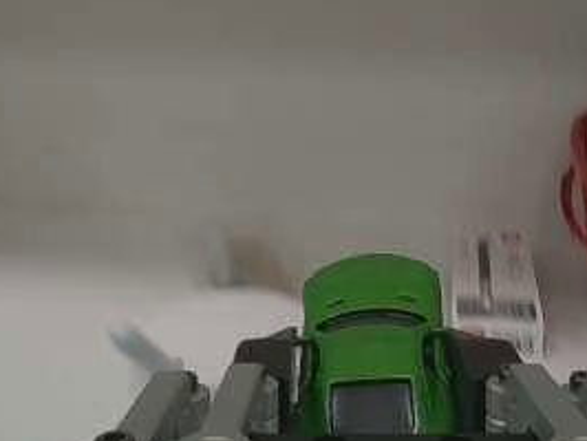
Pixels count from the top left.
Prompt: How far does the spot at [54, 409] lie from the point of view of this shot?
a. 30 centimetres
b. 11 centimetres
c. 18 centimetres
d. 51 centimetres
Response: d. 51 centimetres

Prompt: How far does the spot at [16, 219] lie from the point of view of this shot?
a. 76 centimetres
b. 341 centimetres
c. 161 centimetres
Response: a. 76 centimetres

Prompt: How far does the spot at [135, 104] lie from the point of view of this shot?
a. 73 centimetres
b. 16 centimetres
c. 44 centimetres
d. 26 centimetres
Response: a. 73 centimetres

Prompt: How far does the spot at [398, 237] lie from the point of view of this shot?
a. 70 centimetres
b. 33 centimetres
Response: a. 70 centimetres

